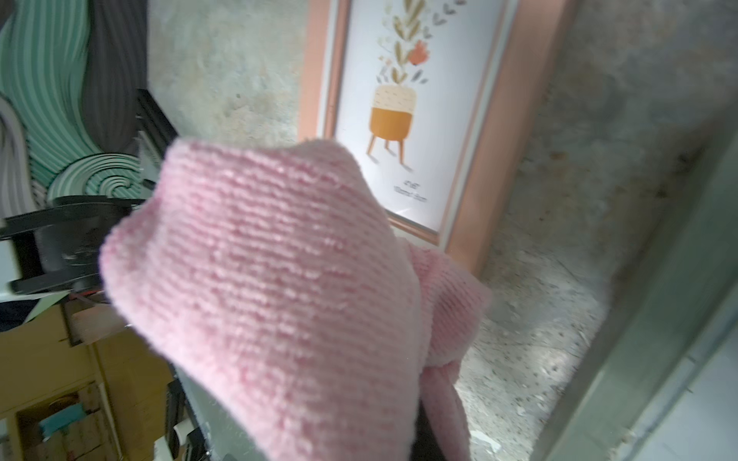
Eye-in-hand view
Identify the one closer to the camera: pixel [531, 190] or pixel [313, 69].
pixel [531, 190]
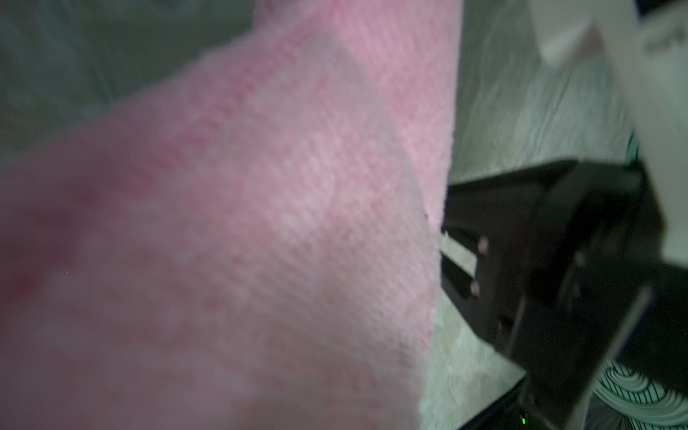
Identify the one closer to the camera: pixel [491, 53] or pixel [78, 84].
pixel [78, 84]
